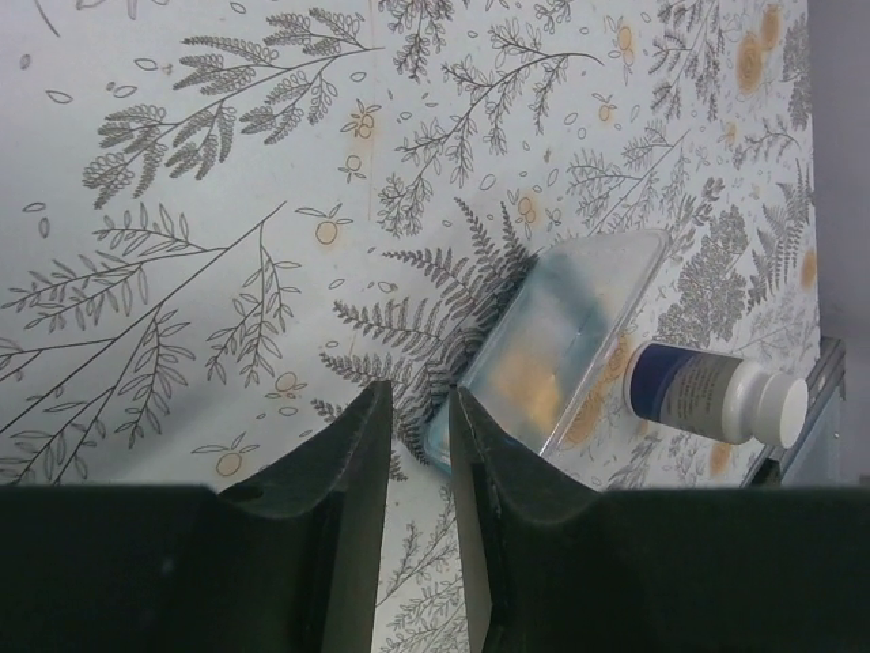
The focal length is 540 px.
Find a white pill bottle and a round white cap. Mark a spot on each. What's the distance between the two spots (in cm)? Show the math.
White pill bottle: pixel (721, 397), depth ≈ 28.7 cm
Round white cap: pixel (780, 408), depth ≈ 26.9 cm
Difference in the image plane ≈ 2.1 cm
Depth difference = 28.7 - 26.9 = 1.8 cm
Distance = √(difference in the image plane² + depth difference²) = √(2.1² + 1.8²) = 2.8 cm
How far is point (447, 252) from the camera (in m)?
0.229
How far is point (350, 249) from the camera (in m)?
0.199
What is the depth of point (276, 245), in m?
0.182
